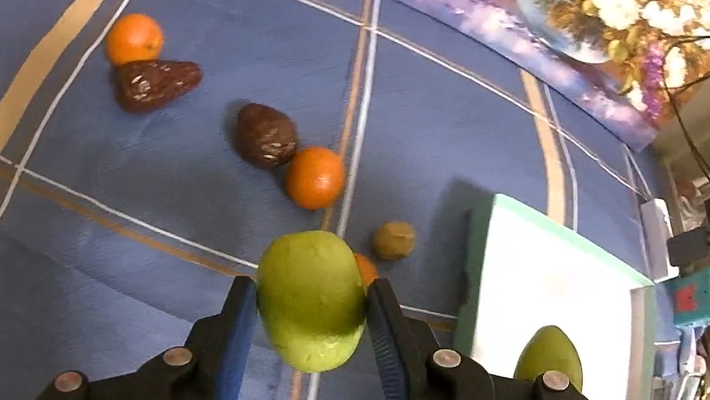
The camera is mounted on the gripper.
Input: To bring the camera into contact with one of the round green fruit at pixel column 308, row 277 or the brown fruit at pixel column 265, row 137, which needs less travel?
Output: the round green fruit
Input: Reading the image from its top edge downward, does the brown fruit at pixel column 265, row 137 come before the round green fruit at pixel column 308, row 277?
Output: yes
